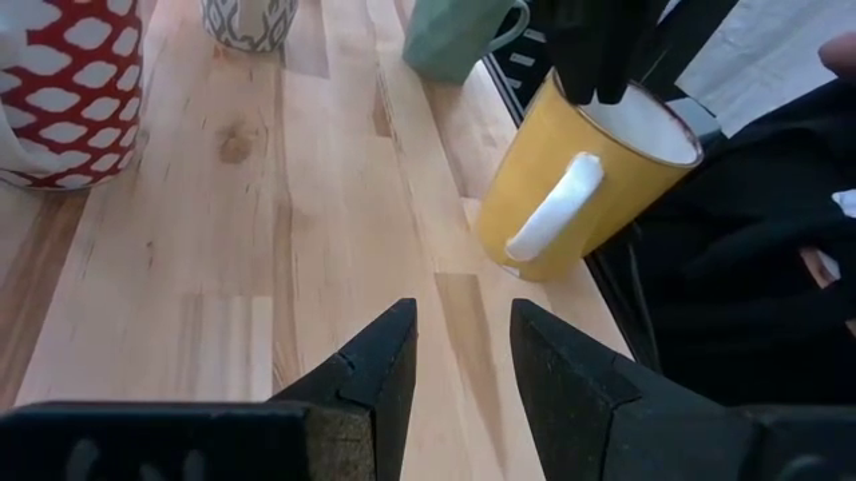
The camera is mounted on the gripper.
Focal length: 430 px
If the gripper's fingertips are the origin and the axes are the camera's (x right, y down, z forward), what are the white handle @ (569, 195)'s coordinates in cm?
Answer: (5.8, -4.3, 10.3)
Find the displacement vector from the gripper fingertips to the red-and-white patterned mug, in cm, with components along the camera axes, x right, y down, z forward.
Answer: (-14.1, -9.3, 4.6)
